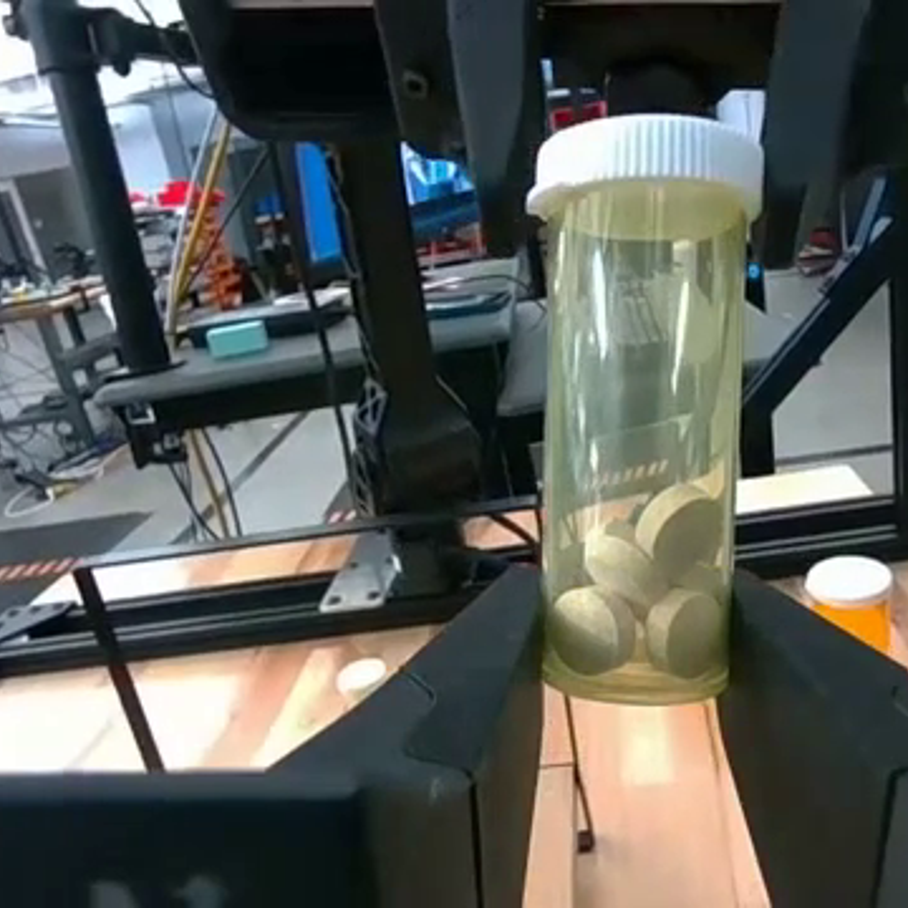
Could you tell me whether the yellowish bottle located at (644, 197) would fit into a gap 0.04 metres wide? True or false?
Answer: True.
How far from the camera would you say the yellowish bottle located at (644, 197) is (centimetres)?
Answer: 9.4 centimetres.
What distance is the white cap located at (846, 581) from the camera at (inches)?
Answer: 17.8 inches.
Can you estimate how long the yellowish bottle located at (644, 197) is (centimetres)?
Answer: 6.6 centimetres.
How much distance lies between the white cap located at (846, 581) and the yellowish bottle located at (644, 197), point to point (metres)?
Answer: 0.400 metres.
